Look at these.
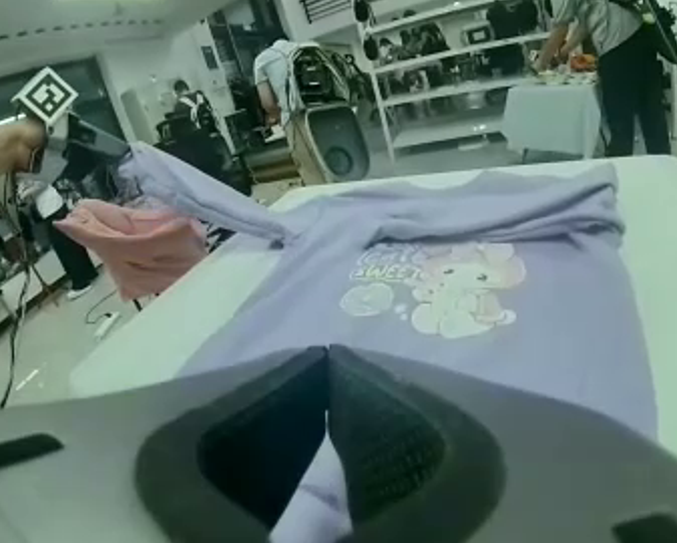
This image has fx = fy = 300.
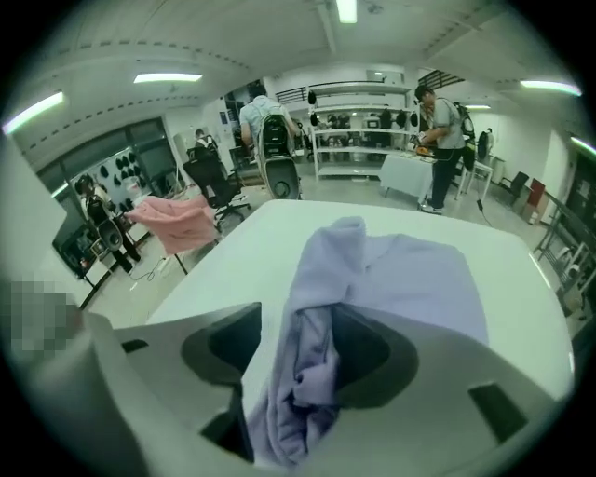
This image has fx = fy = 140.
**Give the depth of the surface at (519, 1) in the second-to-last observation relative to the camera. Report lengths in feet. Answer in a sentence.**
The camera's distance to the surface at (519, 1) in the second-to-last observation comes out to 6 feet.

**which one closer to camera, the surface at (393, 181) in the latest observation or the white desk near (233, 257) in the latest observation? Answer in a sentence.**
For the surface at (393, 181) in the latest observation versus the white desk near (233, 257) in the latest observation, closer to the camera is the white desk near (233, 257) in the latest observation.

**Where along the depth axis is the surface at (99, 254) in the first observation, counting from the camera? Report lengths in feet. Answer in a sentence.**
The surface at (99, 254) in the first observation sits 4 feet from the camera.

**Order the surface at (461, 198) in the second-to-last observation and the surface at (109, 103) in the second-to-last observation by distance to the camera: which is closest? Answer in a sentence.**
From the camera's viewpoint, the closer of the surface at (461, 198) in the second-to-last observation and the surface at (109, 103) in the second-to-last observation is the surface at (461, 198) in the second-to-last observation.

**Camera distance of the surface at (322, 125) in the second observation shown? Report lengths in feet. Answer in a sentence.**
Along the camera's viewing axis, the surface at (322, 125) in the second observation shown is 8 feet out.

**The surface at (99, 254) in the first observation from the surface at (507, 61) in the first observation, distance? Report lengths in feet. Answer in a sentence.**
A string stretched from the surface at (99, 254) in the first observation to the surface at (507, 61) in the first observation would measure 14 feet.

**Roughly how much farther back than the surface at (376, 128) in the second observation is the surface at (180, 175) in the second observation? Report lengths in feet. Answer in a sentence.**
The depth offset of the surface at (180, 175) in the second observation relative to the surface at (376, 128) in the second observation is 3 feet.

